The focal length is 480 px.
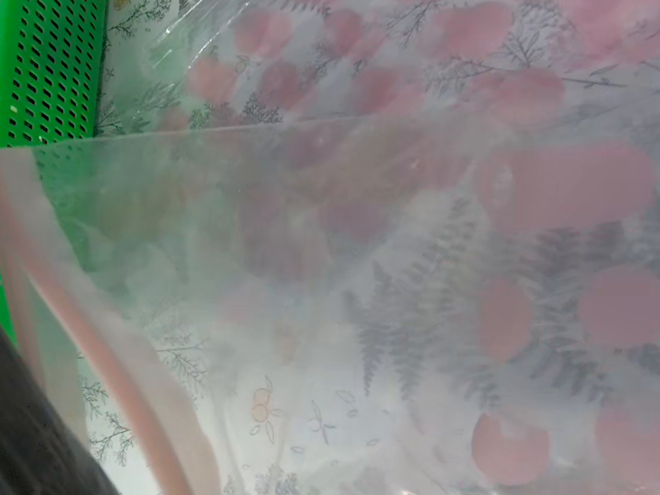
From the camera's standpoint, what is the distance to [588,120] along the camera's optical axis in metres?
0.236

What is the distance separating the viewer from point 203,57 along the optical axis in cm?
32.0

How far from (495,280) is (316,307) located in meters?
0.081

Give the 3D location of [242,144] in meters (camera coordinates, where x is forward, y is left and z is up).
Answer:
(0.290, 0.053, 0.056)

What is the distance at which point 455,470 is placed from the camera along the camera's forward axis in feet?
0.703

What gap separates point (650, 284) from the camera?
21.3 cm

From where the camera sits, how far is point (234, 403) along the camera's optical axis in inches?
9.87

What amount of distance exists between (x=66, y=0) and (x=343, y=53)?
18.6 cm

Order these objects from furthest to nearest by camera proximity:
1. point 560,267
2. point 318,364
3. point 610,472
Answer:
1. point 318,364
2. point 560,267
3. point 610,472

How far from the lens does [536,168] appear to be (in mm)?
237

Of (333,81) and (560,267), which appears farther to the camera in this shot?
(333,81)

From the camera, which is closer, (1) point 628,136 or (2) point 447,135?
(1) point 628,136

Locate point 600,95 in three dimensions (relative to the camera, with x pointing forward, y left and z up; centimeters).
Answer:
(23.7, -10.5, 5.5)

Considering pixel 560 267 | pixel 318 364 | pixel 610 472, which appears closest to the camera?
pixel 610 472

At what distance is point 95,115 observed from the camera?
34.7cm

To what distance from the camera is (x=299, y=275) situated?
0.260 m

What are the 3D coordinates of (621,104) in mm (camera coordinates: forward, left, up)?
(233, -111, 50)

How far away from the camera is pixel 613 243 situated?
22.0 cm

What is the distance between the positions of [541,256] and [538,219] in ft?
0.049

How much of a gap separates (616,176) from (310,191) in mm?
128

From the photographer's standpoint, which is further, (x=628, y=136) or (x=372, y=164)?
(x=372, y=164)

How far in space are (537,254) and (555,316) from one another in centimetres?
2.5

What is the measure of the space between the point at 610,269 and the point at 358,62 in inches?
5.91
